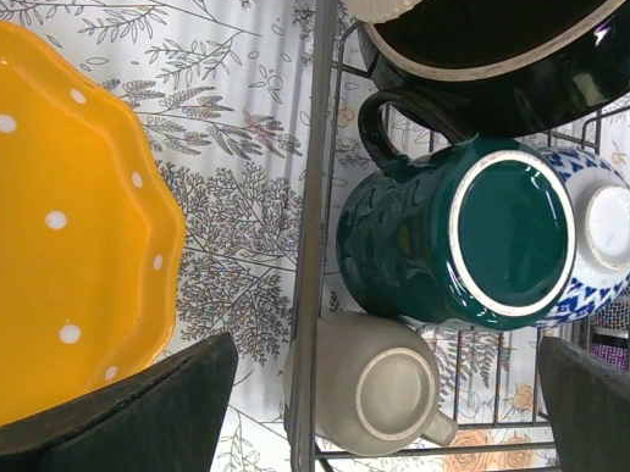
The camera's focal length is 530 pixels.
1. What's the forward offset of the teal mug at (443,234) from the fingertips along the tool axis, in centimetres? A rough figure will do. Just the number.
6
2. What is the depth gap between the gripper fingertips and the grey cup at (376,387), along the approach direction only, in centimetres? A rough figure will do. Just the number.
3
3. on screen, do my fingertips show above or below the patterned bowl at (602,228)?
Below.
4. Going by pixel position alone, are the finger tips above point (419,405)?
Yes.
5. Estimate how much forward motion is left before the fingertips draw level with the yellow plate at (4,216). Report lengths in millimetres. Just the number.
81
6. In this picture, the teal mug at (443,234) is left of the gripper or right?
right
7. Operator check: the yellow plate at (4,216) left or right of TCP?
left
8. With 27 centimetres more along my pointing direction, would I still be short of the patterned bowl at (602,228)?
No.
